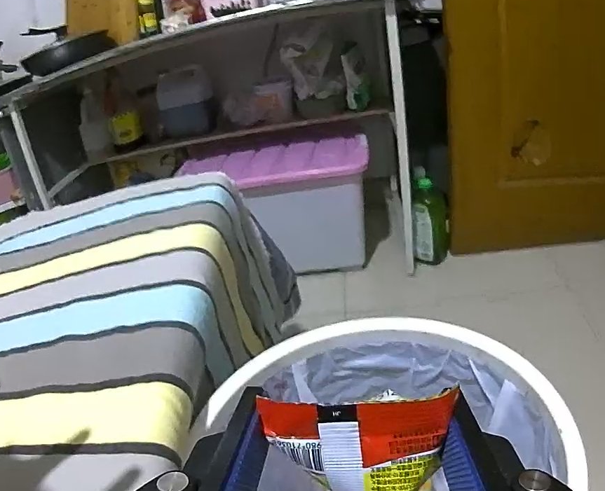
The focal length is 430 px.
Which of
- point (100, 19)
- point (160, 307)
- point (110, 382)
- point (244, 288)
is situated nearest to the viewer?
point (110, 382)

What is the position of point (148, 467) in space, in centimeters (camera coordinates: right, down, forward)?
(-8.2, 11.1, 19.0)

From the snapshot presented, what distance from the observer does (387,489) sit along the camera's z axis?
10.5 cm

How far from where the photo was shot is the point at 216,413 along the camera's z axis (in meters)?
0.266

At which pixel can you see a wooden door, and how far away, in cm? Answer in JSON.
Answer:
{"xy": [563, 66], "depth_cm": 87.6}

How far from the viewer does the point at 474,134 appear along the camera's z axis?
992 mm

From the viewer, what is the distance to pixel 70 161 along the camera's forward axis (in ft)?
4.086

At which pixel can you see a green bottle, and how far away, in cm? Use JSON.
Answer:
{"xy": [430, 220], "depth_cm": 108.8}

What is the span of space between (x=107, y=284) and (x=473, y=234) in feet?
3.327

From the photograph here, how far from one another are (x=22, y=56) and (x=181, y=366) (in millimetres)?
1655

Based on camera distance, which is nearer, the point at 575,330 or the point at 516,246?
the point at 575,330

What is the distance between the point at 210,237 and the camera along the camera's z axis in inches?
16.01

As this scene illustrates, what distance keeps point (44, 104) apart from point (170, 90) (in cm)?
41.1

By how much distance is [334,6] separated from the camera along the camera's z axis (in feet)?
2.744

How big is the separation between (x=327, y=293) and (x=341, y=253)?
4.55 inches

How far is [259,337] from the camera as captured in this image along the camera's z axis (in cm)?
50.2

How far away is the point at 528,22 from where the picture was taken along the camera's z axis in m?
0.833

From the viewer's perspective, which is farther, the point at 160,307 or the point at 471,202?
the point at 471,202

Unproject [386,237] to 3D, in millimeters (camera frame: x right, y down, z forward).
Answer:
(258, -25, 1317)

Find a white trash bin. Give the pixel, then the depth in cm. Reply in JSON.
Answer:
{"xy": [563, 417], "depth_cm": 20.5}
